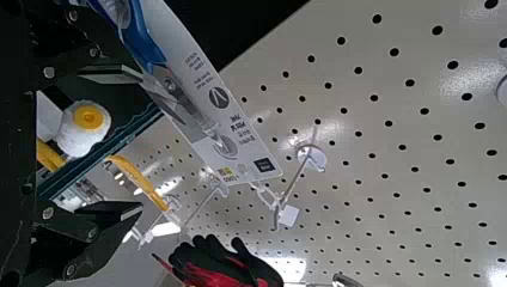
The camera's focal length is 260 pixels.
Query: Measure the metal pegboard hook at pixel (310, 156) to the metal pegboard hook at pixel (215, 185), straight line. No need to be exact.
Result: 18 cm
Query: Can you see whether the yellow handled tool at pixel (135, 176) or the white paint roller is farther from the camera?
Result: the yellow handled tool
